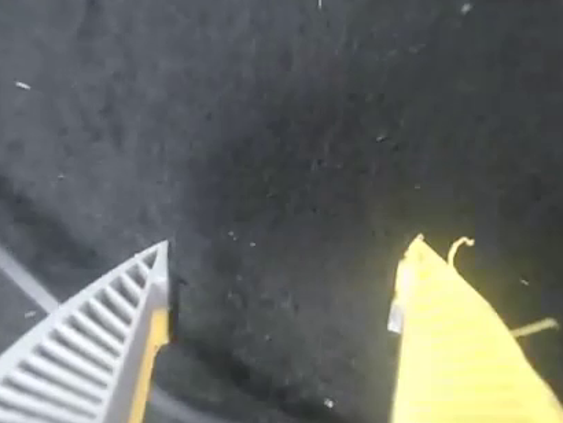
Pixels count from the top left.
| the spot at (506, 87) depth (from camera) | 13.1 centimeters |
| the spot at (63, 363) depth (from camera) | 9.2 centimeters |
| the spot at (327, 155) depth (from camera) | 13.2 centimeters |
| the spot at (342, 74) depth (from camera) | 12.8 centimeters |
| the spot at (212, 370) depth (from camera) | 14.4 centimeters |
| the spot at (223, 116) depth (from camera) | 12.9 centimeters |
